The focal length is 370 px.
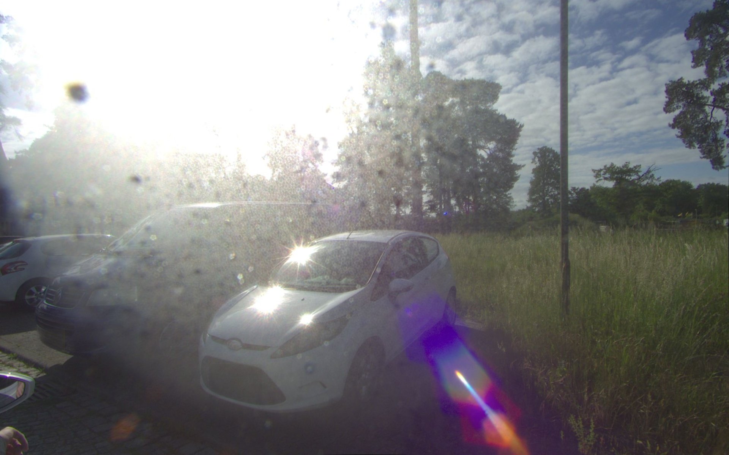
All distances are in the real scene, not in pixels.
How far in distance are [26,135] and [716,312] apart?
4767 cm

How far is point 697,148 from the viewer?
3542 centimetres

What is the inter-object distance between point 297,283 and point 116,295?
1.95 metres

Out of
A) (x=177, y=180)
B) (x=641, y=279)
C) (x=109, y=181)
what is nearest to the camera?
(x=641, y=279)

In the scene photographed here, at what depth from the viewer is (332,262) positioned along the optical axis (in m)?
5.39

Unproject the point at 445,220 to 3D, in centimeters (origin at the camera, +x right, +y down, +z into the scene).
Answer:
(1126, -182, 5225)

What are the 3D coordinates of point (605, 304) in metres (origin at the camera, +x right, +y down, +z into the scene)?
(2.44, 0.68, 3.77)

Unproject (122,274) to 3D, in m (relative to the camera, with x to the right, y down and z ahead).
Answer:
(-2.62, 0.41, 4.02)

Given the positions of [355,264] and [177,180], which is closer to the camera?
[355,264]

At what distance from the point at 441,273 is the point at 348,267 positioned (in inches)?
50.5

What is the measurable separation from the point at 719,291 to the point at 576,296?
3.38 meters

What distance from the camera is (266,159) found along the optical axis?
66.5 meters

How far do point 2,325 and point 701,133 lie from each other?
50.3 m

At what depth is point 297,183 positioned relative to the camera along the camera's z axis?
227ft

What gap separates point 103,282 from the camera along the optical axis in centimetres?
393

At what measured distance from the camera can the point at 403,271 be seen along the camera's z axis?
15.5ft

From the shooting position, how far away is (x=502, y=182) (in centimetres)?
4351

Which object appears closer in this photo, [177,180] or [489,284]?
[489,284]

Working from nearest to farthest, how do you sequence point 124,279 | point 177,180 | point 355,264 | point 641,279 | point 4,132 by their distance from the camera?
point 641,279 → point 124,279 → point 355,264 → point 4,132 → point 177,180

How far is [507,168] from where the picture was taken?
4424cm

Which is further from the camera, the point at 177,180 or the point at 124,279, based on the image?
the point at 177,180

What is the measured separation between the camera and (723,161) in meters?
34.4

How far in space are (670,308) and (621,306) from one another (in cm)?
71
